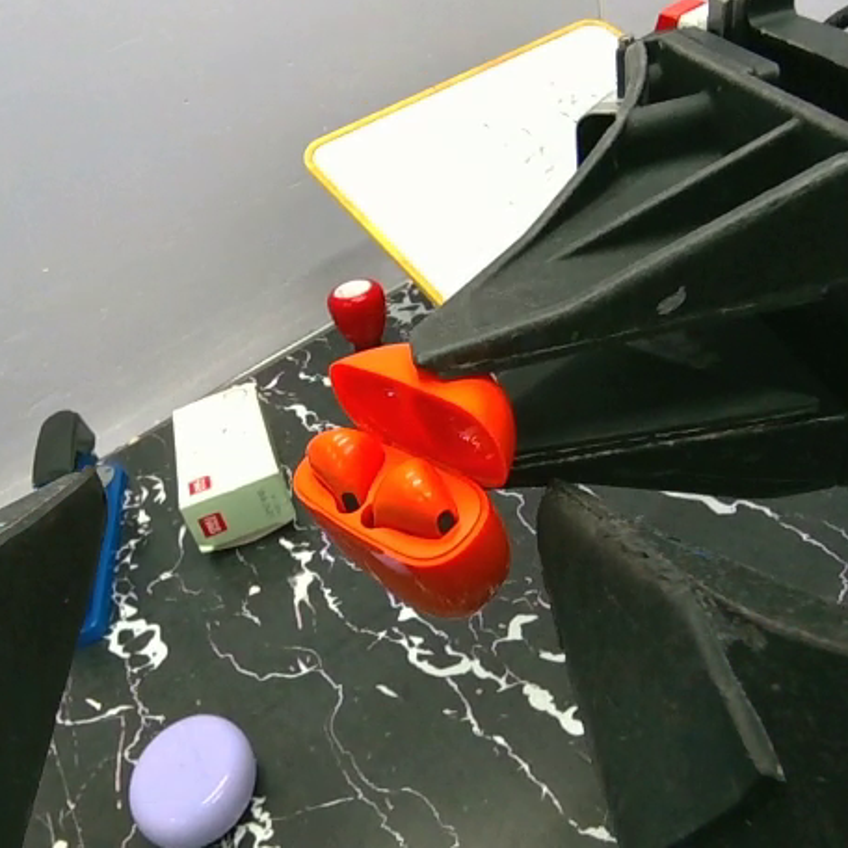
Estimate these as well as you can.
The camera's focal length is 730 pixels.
### camera to the white box @ column 233, row 493 distance pls
roughly 38.0 cm

### 12 cm wide hole, the white box @ column 233, row 493 pass or not
yes

### I need to know which is nearer the camera, the lilac puck @ column 192, row 787 or the red charging case @ column 456, row 424.
the red charging case

